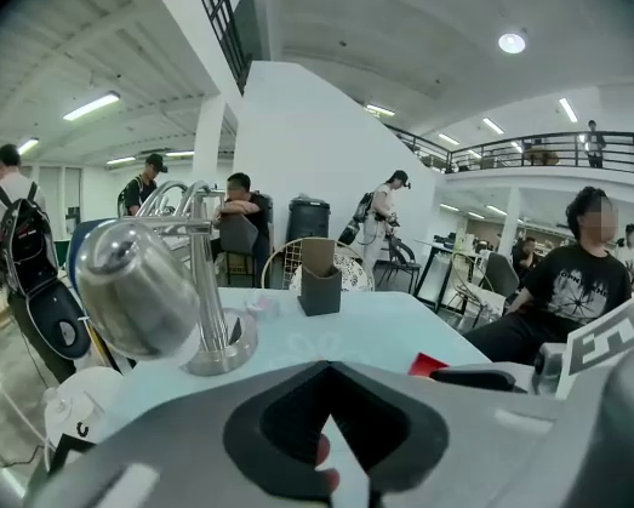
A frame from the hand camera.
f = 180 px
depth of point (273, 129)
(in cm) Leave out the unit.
273.7
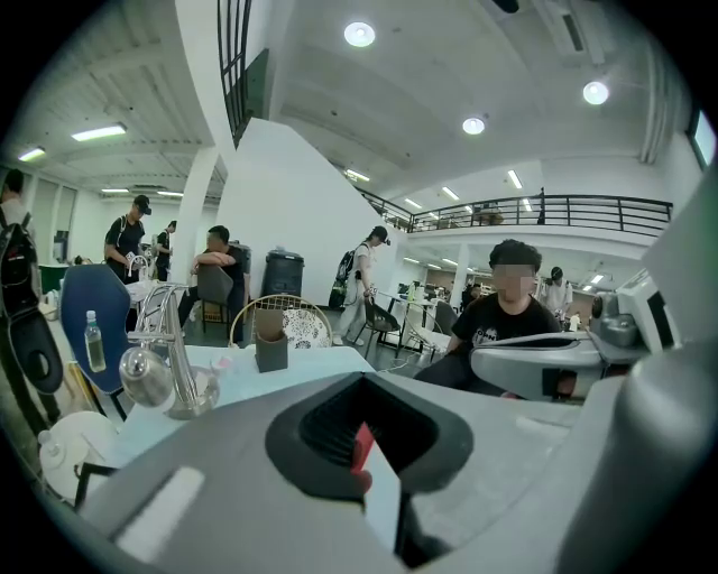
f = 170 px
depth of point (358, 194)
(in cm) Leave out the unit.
341.6
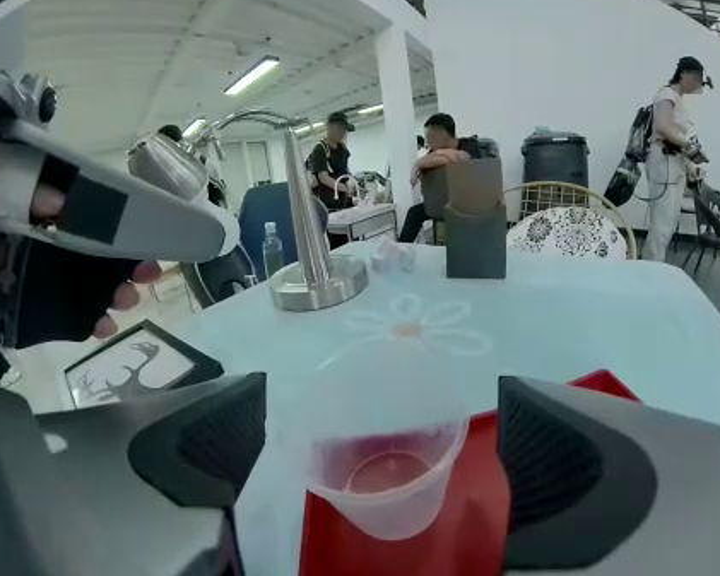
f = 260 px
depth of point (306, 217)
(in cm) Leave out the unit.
33.6
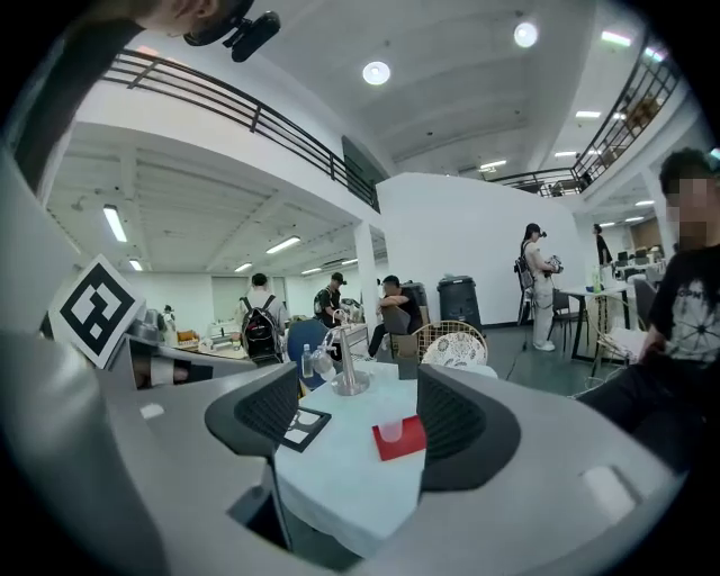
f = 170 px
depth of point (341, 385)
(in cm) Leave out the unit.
57.9
